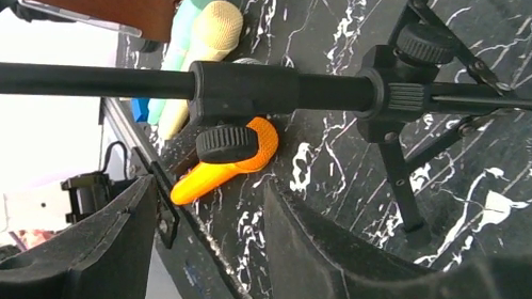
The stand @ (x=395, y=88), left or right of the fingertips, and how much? right: 7.3 centimeters
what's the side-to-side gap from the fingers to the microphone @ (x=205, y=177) left: 0.8 centimeters
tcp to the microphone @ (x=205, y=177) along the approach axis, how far 17.5 centimeters
